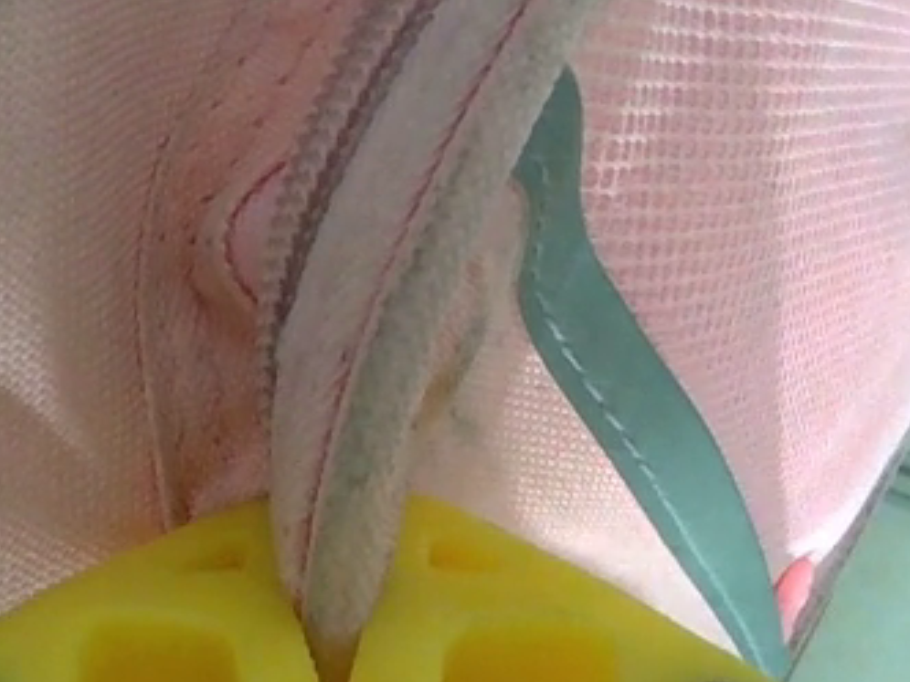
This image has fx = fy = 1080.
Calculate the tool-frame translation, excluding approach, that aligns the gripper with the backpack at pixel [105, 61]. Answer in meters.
Move the gripper 0.020 meters to the left and 0.040 meters up.
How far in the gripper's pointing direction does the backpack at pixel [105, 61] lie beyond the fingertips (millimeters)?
Around 19 millimeters forward.
